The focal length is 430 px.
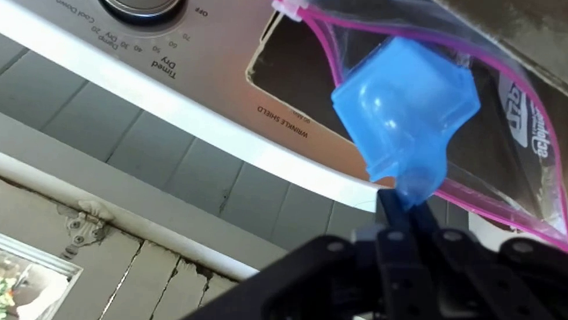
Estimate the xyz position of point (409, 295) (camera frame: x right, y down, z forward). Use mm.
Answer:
(28, 30, 91)

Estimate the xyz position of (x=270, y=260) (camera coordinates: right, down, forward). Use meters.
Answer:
(-0.017, 0.132, 0.561)

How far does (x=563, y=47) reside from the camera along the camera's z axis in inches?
8.07

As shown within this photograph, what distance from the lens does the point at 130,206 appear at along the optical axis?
1.712 ft

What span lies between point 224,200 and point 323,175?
0.926ft

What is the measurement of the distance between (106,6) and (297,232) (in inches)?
16.81

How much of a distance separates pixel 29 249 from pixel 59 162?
10.4cm

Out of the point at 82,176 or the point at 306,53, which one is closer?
the point at 306,53

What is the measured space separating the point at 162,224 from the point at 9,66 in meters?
0.313

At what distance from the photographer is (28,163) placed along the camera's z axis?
49.9cm

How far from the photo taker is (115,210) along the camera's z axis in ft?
1.722

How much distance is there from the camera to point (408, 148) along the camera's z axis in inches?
5.88

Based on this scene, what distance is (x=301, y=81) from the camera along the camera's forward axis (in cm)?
27.0

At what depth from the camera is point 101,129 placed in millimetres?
622

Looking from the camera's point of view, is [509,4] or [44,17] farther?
[44,17]

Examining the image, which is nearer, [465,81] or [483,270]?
[483,270]

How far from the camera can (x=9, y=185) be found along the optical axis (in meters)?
0.529

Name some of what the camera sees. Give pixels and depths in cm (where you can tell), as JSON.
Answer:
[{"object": "blue scoop", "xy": [409, 96], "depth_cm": 15.2}, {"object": "bag", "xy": [516, 116]}]
